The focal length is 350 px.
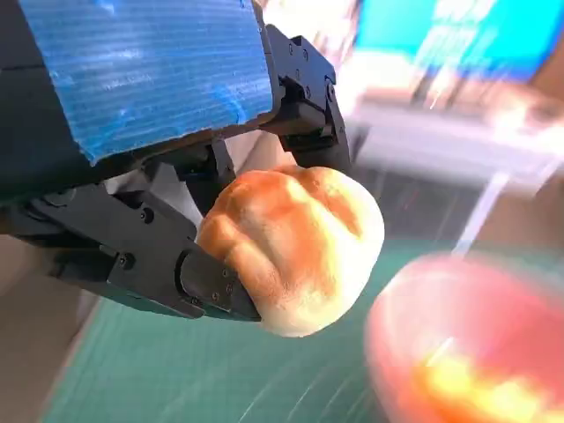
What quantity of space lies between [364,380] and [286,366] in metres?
0.071

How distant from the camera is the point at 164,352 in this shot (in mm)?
299

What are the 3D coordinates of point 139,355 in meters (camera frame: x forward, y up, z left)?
(0.293, -0.121, 0.120)

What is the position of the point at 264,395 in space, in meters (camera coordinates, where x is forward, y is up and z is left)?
(0.281, -0.149, 0.013)

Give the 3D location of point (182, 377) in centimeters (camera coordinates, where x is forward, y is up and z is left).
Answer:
(28.2, -13.5, 8.1)

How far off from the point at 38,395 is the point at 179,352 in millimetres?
103

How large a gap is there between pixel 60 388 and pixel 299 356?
194 mm

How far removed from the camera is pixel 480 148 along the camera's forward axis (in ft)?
3.023

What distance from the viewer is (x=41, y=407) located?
0.246 metres

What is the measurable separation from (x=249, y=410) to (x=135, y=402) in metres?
0.087

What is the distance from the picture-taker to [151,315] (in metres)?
0.334

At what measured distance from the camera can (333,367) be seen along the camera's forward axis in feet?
1.034

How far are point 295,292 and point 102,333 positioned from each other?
26.8 cm

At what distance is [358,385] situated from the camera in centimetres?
30.3

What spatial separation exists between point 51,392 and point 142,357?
0.216 feet

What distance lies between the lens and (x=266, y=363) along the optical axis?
307 mm

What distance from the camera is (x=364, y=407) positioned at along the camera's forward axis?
0.286 m

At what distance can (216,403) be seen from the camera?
0.268m
